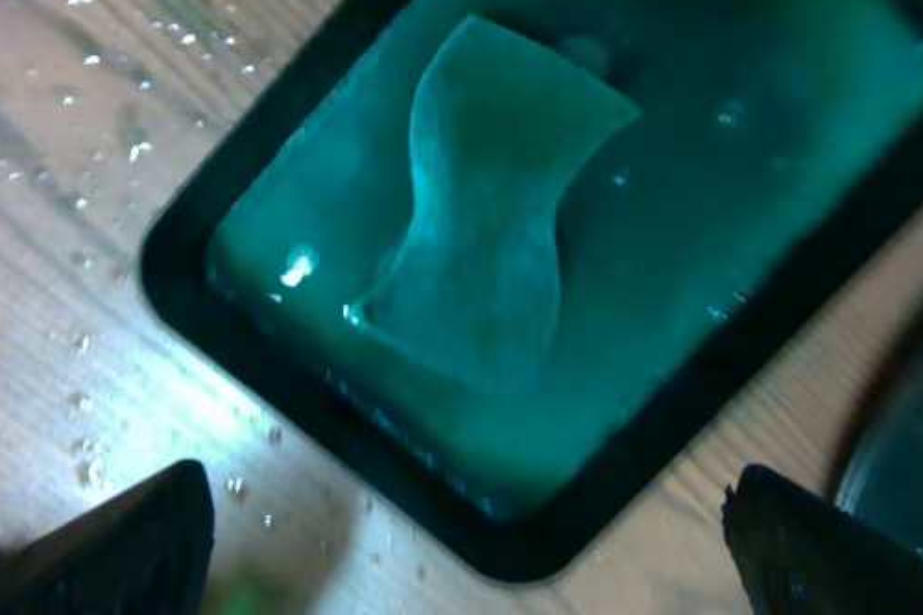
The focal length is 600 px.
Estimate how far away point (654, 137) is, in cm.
22.9
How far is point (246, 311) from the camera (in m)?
0.23
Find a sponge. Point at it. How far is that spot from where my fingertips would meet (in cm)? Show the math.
Where the fingertips would meet: pixel (464, 496), depth ≈ 9.5 cm
Sponge: pixel (514, 117), depth ≈ 20.2 cm
Ahead = object depth - fingertip depth = 20.2 - 9.5 = 10.7 cm
Right of the fingertips ≈ 1.6 cm
Down from the fingertips ≈ -9.0 cm
Total distance = √(ahead² + right² + down²) = √(10.7² + 1.6² + (-9.0)²) = 14.1 cm
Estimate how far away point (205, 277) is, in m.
0.23
